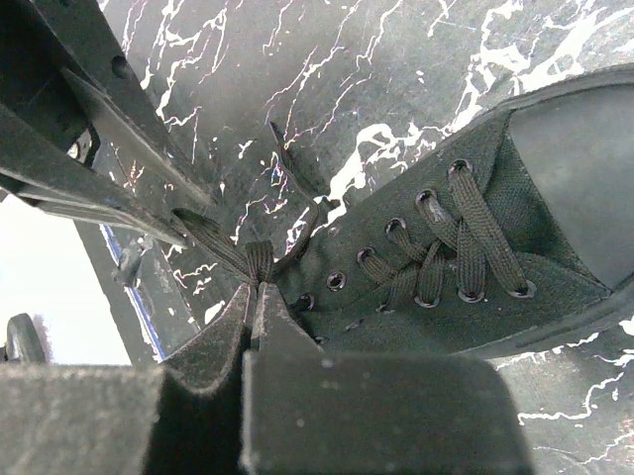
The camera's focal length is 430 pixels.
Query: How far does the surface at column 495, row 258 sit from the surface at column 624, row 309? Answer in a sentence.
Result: Going straight from the surface at column 624, row 309 to the surface at column 495, row 258 covers 1.6 in.
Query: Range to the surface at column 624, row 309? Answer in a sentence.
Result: The camera is separated from the surface at column 624, row 309 by 5.5 in.
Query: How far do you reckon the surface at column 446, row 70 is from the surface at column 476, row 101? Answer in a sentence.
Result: Measured point to point, the surface at column 446, row 70 and the surface at column 476, row 101 are 0.8 in apart.
